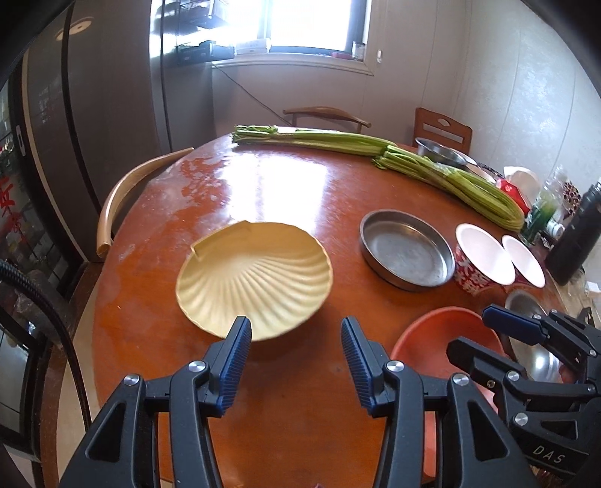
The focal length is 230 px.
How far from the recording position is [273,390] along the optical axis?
0.165 meters

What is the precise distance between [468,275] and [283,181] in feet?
1.075

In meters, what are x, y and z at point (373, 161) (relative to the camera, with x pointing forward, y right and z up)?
(0.487, 0.176, 0.237)

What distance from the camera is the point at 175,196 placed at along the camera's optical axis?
34.0cm

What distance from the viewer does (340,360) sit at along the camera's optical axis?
0.613 feet

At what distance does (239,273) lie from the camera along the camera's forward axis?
237 mm

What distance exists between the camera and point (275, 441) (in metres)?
0.136

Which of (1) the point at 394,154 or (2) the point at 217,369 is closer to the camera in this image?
(2) the point at 217,369

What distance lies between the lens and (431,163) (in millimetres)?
426

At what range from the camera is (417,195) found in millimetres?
408

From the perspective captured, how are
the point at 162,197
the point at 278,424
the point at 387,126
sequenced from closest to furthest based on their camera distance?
the point at 278,424 < the point at 162,197 < the point at 387,126

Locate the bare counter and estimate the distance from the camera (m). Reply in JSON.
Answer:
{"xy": [286, 188], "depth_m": 0.372}

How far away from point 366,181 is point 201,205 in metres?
0.307

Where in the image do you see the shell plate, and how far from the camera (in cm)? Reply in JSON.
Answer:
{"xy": [255, 278], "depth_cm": 23.4}

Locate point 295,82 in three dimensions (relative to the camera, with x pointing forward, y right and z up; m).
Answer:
(0.999, -0.017, 1.007)

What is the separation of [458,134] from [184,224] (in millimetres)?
1461

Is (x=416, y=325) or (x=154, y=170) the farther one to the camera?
(x=154, y=170)

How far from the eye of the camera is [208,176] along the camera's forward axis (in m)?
0.389

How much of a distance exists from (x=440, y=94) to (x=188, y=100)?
146.0 centimetres
